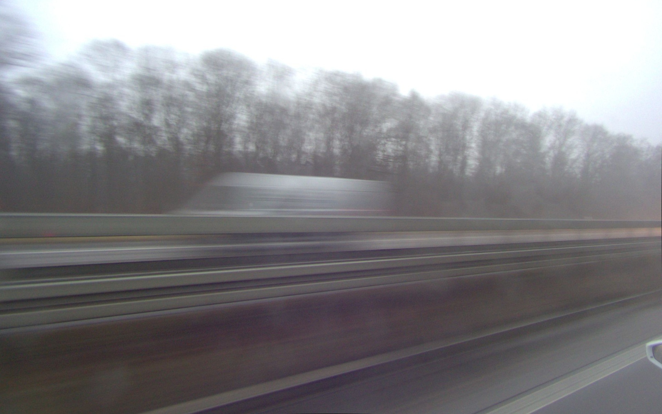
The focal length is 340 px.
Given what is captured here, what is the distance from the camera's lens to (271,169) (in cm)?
4197

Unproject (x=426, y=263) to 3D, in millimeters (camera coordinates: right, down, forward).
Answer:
(1304, 724, 4750)

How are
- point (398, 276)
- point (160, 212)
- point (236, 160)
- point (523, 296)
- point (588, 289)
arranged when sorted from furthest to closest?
point (236, 160) > point (588, 289) > point (523, 296) > point (398, 276) > point (160, 212)

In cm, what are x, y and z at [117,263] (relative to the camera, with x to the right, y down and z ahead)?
(-203, 49, 318)

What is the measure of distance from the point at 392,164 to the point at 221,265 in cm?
3633

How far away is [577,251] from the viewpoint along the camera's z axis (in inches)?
271

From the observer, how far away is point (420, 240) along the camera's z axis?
5221 millimetres

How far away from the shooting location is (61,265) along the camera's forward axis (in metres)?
3.29

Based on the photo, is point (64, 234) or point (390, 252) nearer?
point (64, 234)

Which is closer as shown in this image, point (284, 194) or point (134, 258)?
point (134, 258)

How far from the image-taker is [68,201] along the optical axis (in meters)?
2.87

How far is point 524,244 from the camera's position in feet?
21.2

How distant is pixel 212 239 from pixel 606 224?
28.5ft

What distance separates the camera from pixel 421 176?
135 feet

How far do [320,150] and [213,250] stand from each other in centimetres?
3286

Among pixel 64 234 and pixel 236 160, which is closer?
pixel 64 234

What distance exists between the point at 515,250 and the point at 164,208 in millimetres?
5407

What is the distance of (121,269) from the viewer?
3208mm

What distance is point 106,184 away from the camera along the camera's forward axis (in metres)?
2.98

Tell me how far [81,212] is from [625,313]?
7.13 m

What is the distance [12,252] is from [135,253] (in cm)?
87

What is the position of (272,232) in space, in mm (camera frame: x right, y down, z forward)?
(-674, 241, 3765)

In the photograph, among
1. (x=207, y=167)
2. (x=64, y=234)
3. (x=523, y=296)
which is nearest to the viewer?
(x=64, y=234)
